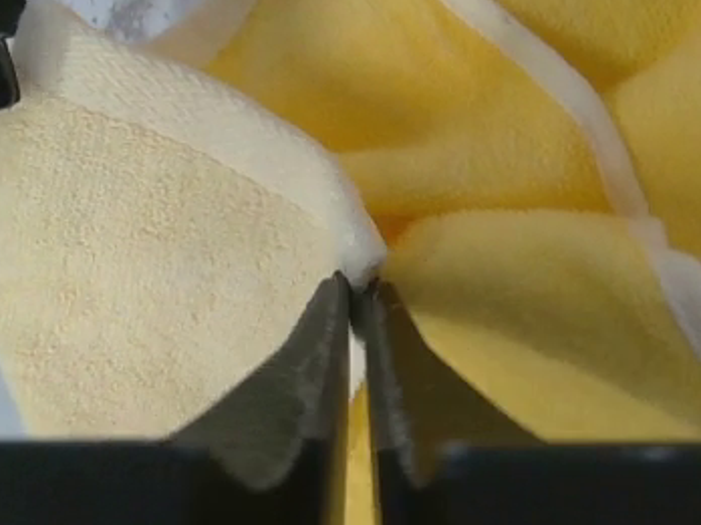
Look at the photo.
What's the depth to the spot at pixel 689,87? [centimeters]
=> About 13.3 centimeters.
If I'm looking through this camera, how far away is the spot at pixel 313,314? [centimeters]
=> Around 12.7 centimeters.
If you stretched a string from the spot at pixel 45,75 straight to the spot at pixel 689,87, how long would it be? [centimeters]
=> They're about 13.0 centimeters apart.
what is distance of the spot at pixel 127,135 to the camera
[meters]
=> Depth: 0.167 meters.
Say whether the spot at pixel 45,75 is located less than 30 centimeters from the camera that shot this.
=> Yes
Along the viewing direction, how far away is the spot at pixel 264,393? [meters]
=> Roughly 0.095 meters from the viewpoint.
